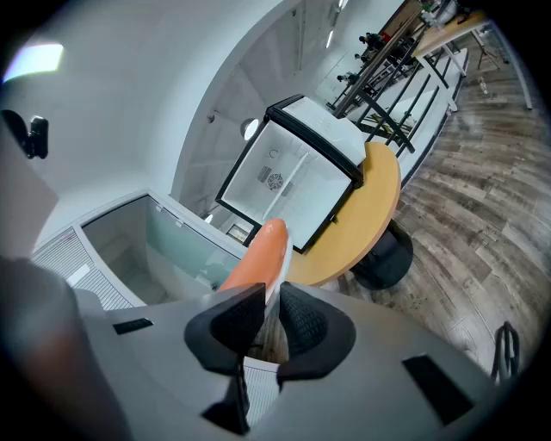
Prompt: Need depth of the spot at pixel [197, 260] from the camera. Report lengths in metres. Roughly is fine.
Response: 1.54 meters

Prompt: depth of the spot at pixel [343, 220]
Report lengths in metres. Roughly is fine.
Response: 0.50 meters

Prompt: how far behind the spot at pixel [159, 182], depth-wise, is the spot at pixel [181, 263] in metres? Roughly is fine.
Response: 0.31 meters

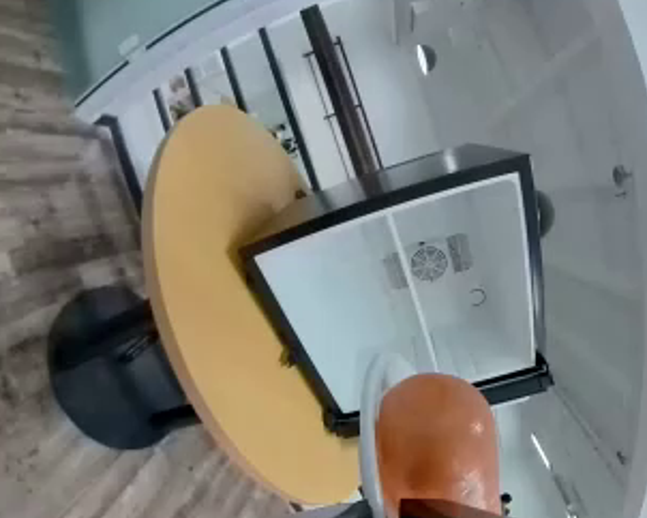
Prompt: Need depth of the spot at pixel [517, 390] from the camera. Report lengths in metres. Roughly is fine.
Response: 0.52 meters

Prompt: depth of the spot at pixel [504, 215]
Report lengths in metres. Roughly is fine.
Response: 0.52 meters

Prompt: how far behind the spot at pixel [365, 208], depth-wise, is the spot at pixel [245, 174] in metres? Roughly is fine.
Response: 0.23 meters

